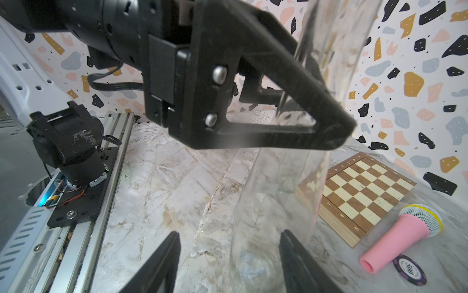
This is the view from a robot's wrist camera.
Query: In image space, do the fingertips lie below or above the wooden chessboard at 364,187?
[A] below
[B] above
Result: [A]
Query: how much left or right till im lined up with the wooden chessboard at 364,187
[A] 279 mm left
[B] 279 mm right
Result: [B]
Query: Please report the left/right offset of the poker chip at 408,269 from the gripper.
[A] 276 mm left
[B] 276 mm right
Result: [B]
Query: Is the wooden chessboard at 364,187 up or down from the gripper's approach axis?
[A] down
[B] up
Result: [A]
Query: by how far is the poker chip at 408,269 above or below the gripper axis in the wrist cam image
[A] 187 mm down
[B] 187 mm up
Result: [A]
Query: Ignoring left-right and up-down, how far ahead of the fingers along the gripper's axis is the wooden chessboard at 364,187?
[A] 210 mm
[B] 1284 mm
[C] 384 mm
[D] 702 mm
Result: [A]
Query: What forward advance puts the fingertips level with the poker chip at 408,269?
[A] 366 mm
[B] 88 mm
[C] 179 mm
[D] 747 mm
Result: [B]
